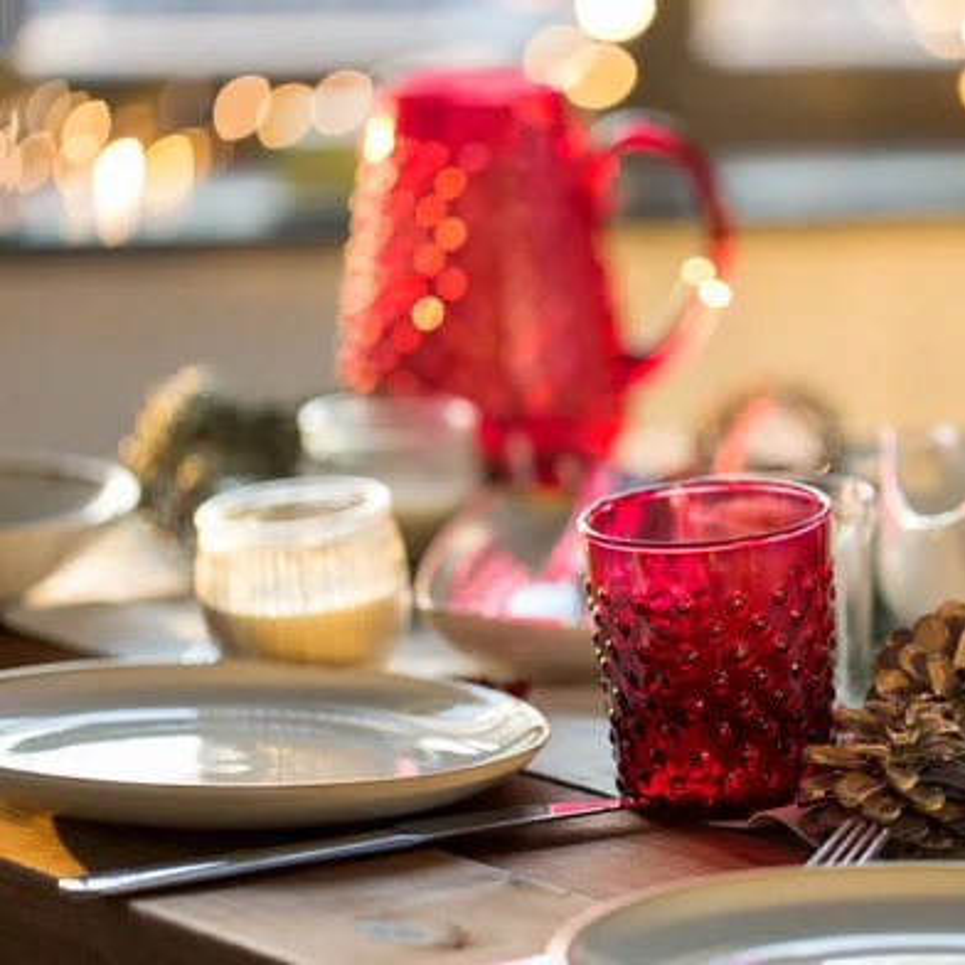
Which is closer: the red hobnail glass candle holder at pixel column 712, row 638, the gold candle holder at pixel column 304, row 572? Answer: The red hobnail glass candle holder
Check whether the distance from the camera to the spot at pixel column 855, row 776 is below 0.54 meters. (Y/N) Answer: N
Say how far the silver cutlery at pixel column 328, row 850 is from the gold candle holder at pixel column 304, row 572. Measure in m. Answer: Around 0.231 meters
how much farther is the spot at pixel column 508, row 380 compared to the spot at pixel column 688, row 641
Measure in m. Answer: Around 0.461 meters
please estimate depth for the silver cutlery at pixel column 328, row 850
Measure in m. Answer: Around 1.051 meters
